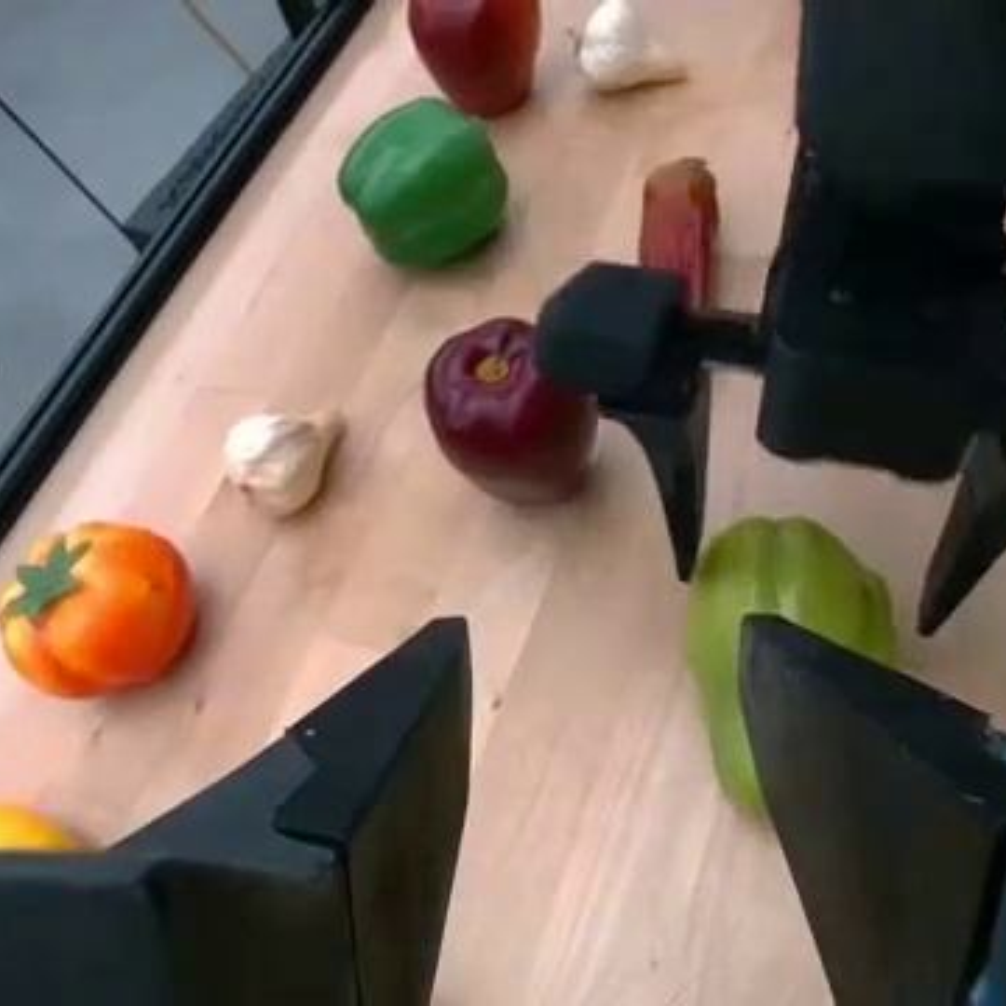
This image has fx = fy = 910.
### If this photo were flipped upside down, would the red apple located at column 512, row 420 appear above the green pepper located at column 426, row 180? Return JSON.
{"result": "yes"}

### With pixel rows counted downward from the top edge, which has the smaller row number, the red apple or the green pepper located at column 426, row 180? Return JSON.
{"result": "the green pepper"}

